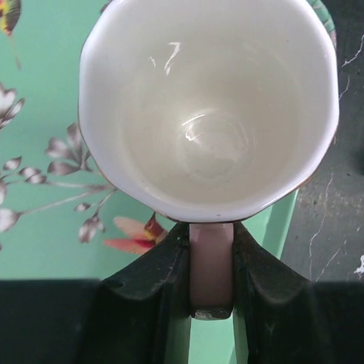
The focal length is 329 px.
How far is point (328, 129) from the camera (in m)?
0.094
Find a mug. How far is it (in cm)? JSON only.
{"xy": [212, 106], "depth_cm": 12.6}
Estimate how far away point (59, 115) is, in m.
0.242
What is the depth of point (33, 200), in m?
0.244
